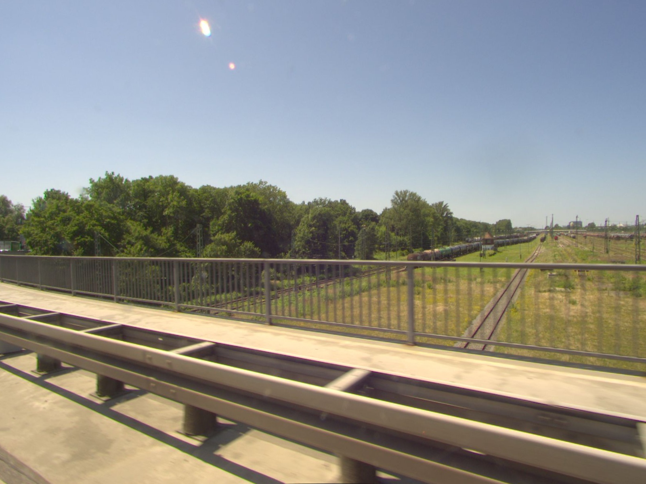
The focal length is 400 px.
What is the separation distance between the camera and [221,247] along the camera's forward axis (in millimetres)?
70078

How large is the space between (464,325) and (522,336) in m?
6.17

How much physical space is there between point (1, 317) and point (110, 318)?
2.95 m

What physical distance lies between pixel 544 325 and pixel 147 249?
206 feet

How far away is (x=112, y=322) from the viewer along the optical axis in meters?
6.83

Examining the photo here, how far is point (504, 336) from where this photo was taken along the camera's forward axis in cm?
3722

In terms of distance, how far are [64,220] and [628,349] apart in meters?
78.1

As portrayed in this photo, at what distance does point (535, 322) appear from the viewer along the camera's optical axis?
137ft

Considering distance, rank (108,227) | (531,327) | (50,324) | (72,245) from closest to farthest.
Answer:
1. (50,324)
2. (531,327)
3. (72,245)
4. (108,227)

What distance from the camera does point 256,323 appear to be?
43.0m

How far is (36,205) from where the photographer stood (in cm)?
7429

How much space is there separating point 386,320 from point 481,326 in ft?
33.1

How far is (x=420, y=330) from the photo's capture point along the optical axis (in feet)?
130

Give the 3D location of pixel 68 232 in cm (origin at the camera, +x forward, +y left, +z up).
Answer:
(6470, 4132, 153)

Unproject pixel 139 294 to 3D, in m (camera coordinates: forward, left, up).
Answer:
(8.33, 3.85, -1.05)

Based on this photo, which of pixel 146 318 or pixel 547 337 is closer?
pixel 146 318

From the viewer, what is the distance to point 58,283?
11.1 meters

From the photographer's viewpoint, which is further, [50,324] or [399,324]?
[399,324]

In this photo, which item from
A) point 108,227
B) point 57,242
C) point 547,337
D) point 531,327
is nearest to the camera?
point 547,337

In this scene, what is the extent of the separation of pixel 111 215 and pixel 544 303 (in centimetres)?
7214

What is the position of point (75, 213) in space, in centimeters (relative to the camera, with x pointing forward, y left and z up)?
(6814, 4224, 473)

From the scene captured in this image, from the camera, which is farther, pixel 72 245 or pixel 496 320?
pixel 72 245

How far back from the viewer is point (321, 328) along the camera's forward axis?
137 feet
